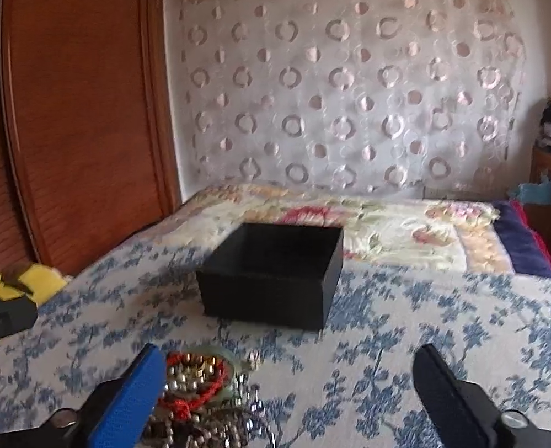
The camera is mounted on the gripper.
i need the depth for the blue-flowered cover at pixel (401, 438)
0.6 feet.
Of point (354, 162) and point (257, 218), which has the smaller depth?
Point (257, 218).
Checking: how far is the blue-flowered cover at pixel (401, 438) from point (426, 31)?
7.1 feet.
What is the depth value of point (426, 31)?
5.5 feet.
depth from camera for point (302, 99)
6.8 feet.
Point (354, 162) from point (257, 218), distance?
3.3 feet.
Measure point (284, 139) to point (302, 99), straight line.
1.0 feet.
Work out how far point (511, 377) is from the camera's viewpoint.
0.7 feet.
